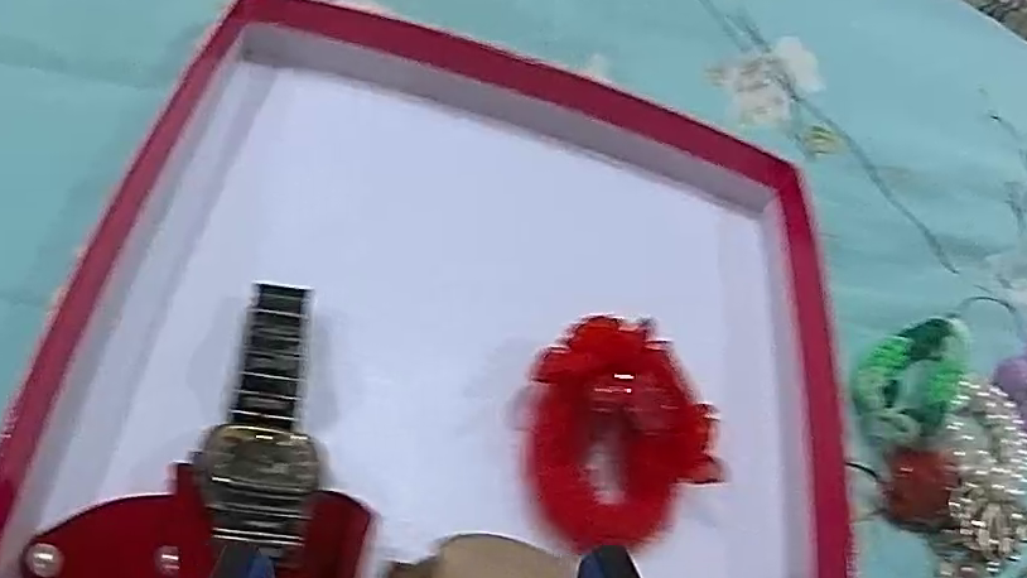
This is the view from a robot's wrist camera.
Suppose someone pokes the metal watch so it slides right in the picture; does it go away from the centre or toward the centre of the frame? -> toward the centre
If the robot must leave behind whichever item appears nearer the top of the photo, which of the red hair clip or the red scrunchie does it take? -> the red hair clip
To tow the red hair clip further from the centre of the photo, which side of it should the rope be tied to, right or left? -> left
If the red scrunchie were exchanged with the metal watch, would the red scrunchie have to travel leftward in the camera's view? -> yes
Would tapping the red hair clip from the right move it closer to the middle of the image? -> no
